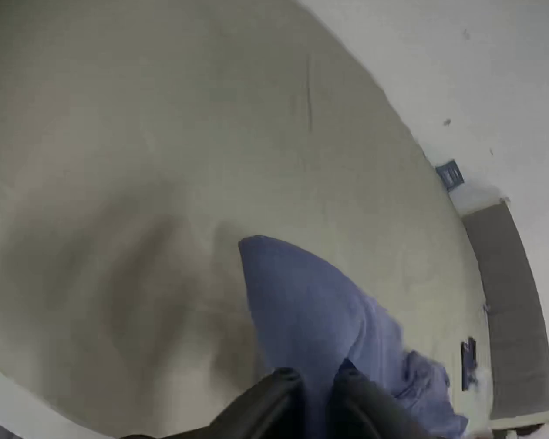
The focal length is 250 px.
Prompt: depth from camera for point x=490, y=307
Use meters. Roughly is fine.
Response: roughly 0.74 m

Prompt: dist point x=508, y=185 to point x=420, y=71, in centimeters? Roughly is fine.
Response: roughly 87 cm

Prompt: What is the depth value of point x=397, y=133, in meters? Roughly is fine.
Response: roughly 0.73 m

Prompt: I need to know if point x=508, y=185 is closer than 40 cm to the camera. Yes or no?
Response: no

